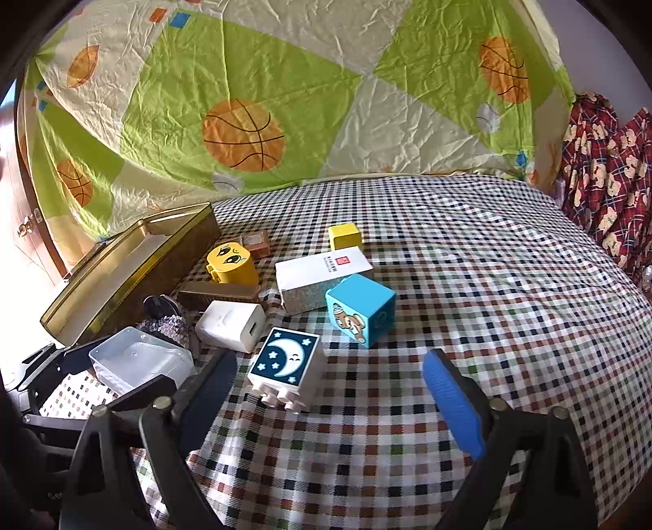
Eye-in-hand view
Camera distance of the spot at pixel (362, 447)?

4.5 in

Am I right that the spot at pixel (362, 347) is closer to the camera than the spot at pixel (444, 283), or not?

yes

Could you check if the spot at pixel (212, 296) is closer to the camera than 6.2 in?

no

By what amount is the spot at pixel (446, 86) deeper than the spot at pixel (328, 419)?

7.6 in

